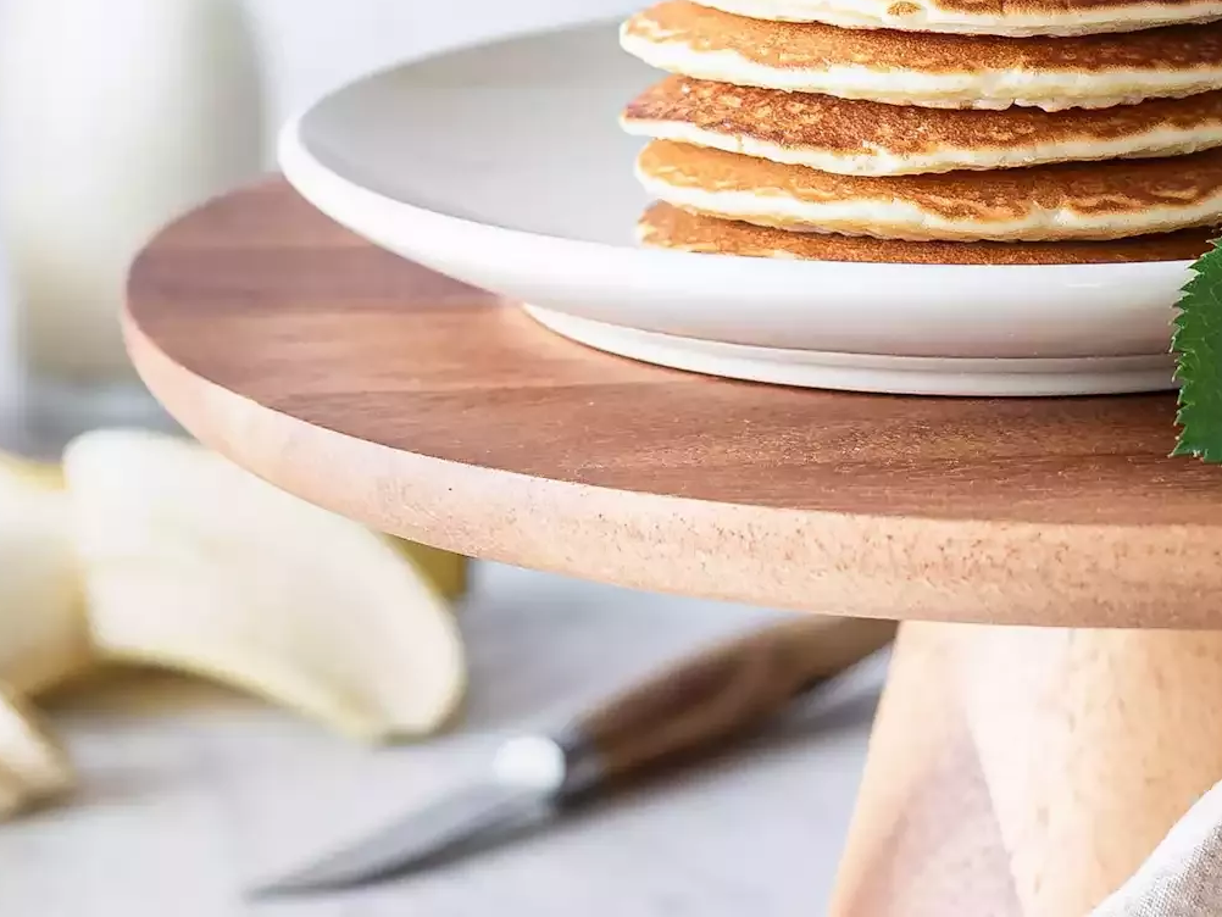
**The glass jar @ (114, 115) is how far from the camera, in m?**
0.994 metres

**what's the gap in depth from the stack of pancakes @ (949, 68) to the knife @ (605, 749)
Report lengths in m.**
0.152 metres

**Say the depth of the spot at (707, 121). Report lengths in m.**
0.586 metres

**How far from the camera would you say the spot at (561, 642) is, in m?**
0.814 metres

